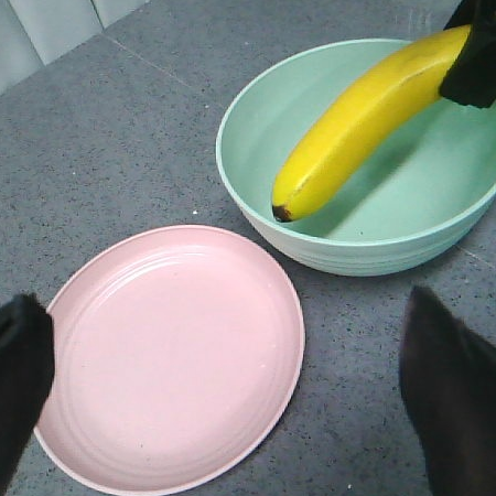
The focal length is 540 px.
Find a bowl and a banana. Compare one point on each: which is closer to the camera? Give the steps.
Bowl: at (432, 179), depth: about 41.6 cm
Banana: at (400, 85), depth: about 33.3 cm
Compare the depths: 33.3 < 41.6
Closer: banana
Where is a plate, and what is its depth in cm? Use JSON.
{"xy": [180, 322], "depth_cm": 40.5}
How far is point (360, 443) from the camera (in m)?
0.333
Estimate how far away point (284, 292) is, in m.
0.385
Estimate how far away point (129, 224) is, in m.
0.483
